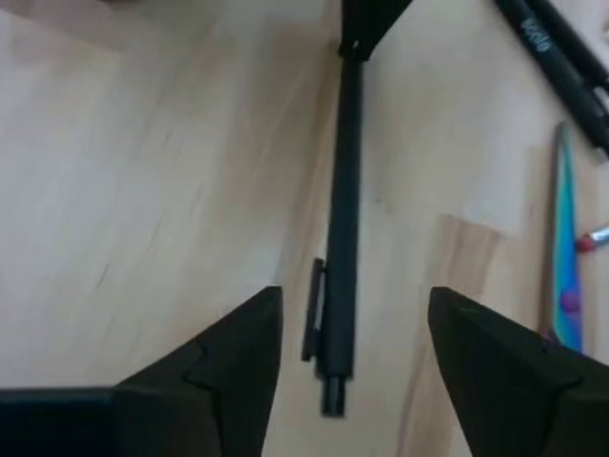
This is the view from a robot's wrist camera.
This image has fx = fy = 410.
Let me know the depth of the surface at (22, 293). Use mm. Maybe 126 mm.
Let me know the depth of the surface at (395, 93). Use mm. Maybe 179 mm.
Let me know the depth of the surface at (563, 255). Use mm. Maybe 178 mm.
Let me know the depth of the surface at (171, 241). Use mm. Maybe 140 mm.
